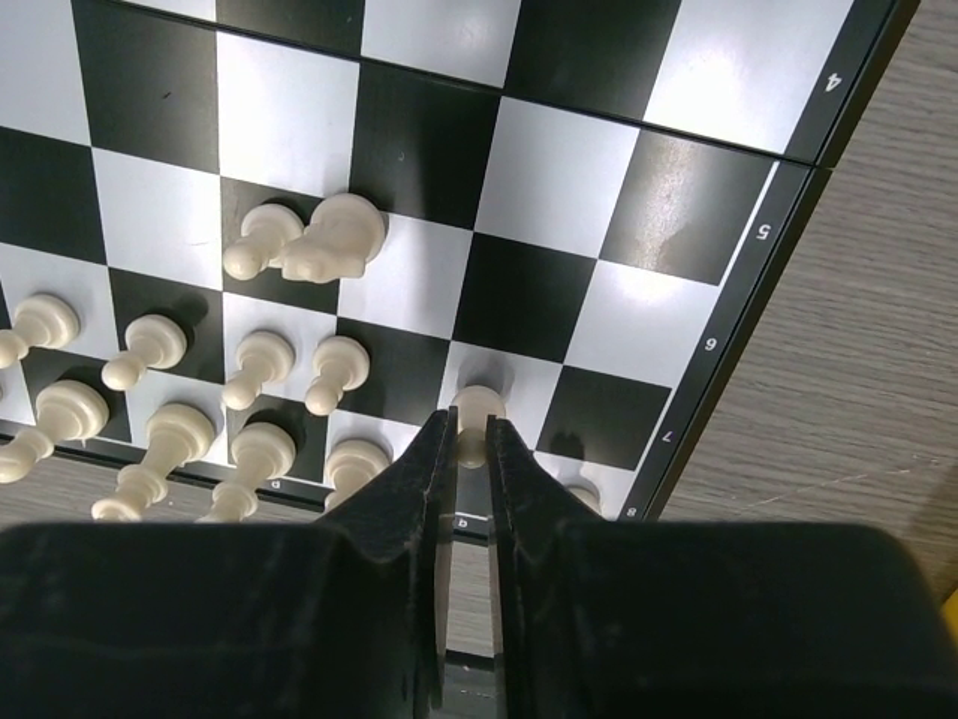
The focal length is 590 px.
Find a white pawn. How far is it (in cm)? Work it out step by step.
Pixel: (45, 321)
Edge pixels: (24, 300), (41, 346)
Size in pixels = sqrt((41 - 24)^2 + (346 - 300)^2) = 49 px
Real size: about 1.4 cm
Depth = focal length * real size / size in pixels = 590 * 1.4 / 49 = 16.9 cm
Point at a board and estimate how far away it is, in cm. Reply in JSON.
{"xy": [596, 183], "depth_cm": 13.6}
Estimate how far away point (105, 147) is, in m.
0.140
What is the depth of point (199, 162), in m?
0.140
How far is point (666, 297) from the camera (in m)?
0.149
